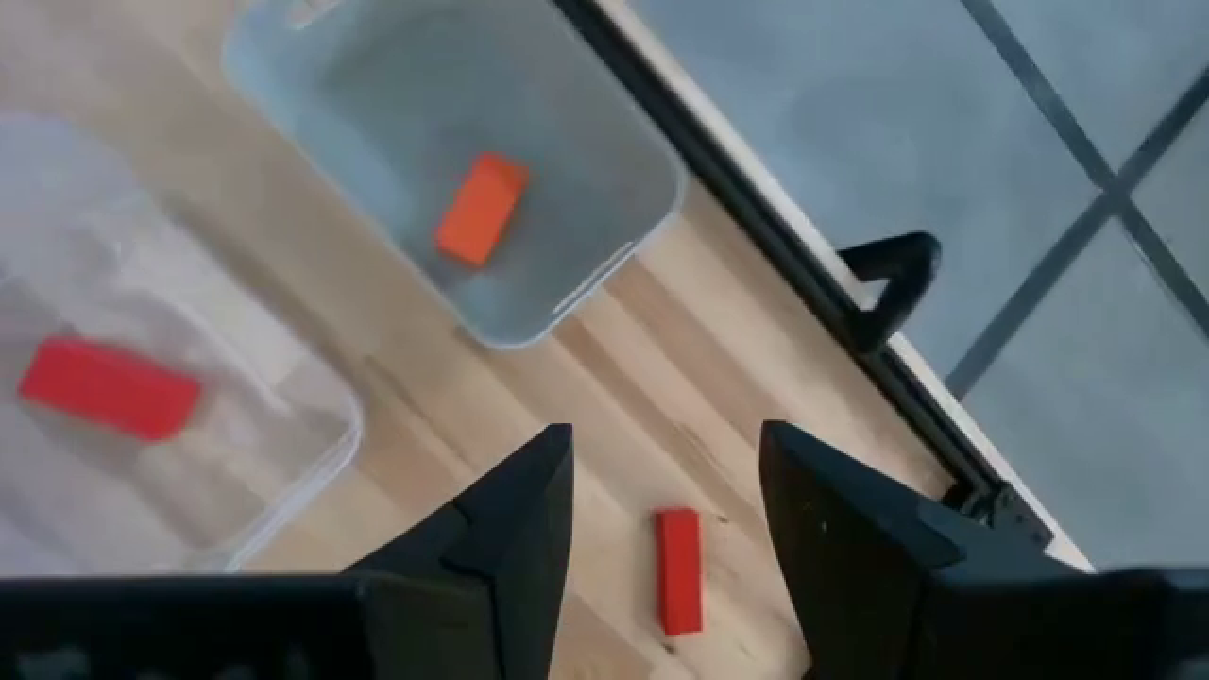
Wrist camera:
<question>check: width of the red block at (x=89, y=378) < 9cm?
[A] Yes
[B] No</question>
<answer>A</answer>
